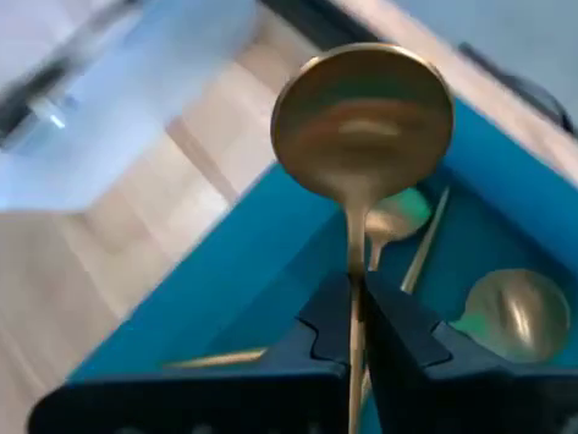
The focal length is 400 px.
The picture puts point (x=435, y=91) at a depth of 9.1 centimeters.
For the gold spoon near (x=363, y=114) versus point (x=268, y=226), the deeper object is point (x=268, y=226).
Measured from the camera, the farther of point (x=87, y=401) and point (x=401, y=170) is point (x=401, y=170).
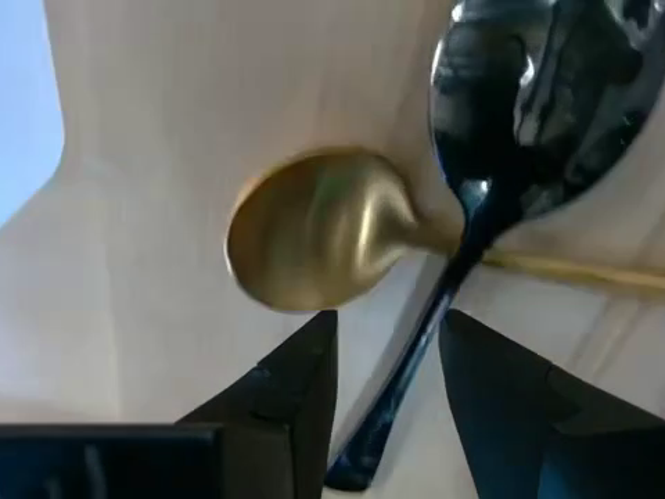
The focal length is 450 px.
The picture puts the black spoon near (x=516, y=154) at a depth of 7.8 centimeters.
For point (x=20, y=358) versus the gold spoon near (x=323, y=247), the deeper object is point (x=20, y=358).
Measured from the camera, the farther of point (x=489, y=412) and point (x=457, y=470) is point (x=457, y=470).
